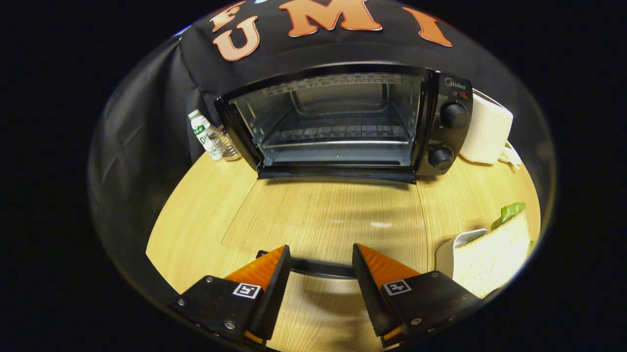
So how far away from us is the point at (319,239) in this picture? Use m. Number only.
0.193
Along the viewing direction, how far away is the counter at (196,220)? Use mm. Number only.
261
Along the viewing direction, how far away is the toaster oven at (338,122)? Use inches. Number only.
12.0
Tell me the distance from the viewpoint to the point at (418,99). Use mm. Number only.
129
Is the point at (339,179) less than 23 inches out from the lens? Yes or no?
Yes
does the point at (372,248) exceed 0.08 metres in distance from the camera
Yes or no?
Yes
